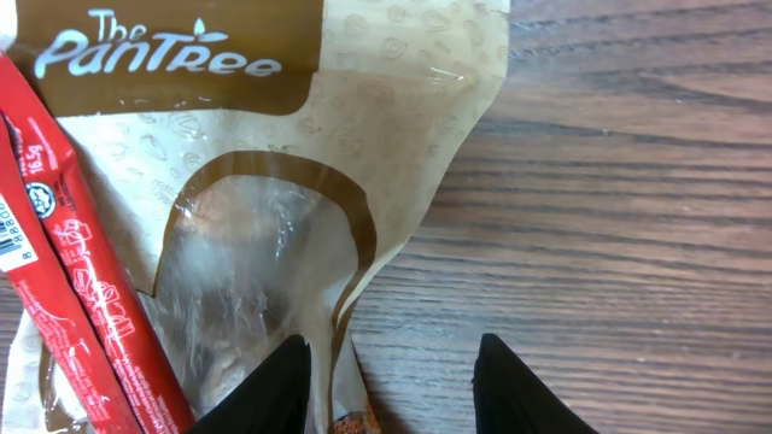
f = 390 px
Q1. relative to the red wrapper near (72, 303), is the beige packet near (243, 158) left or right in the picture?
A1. right

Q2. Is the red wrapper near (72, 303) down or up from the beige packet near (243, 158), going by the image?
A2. down

